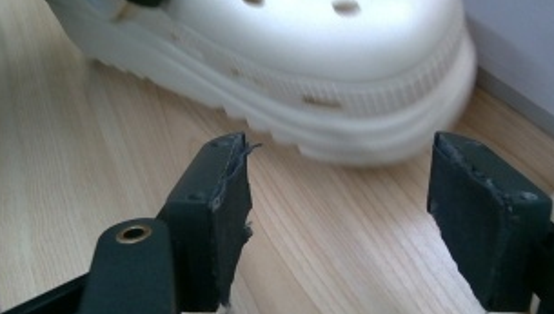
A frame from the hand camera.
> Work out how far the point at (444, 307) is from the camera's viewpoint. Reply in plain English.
Relative to the camera, the point at (444, 307) sits at a depth of 6.1 inches.
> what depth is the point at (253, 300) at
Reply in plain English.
From the lens, the point at (253, 300) is about 7.1 inches away.
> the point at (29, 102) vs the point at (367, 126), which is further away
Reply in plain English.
Of the point at (29, 102) and the point at (367, 126), the one farther from the camera is the point at (29, 102).
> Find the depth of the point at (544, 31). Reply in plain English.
In camera coordinates, the point at (544, 31) has a depth of 7.7 inches.
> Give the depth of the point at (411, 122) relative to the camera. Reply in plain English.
The point at (411, 122) sits 6.0 inches from the camera.
